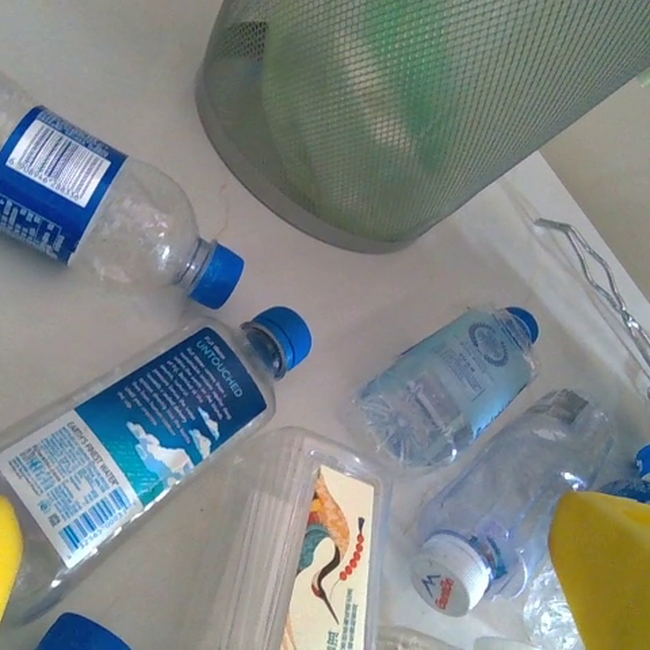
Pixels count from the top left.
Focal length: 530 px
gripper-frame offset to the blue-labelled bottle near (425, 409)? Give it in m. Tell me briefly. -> Shift 0.070 meters right, 0.075 meters down and 0.143 meters forward.
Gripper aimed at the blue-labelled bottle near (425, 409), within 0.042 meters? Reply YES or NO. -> NO
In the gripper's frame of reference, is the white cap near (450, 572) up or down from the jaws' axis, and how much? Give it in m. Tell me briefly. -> Go 0.126 meters down.
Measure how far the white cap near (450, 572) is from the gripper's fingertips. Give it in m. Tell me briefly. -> 0.173 meters from the fingertips.
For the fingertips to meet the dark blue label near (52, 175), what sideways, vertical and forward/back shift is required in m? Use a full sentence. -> The move is 0.091 meters left, 0.034 meters up and 0.146 meters forward.
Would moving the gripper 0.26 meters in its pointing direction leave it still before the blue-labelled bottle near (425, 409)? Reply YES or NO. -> NO
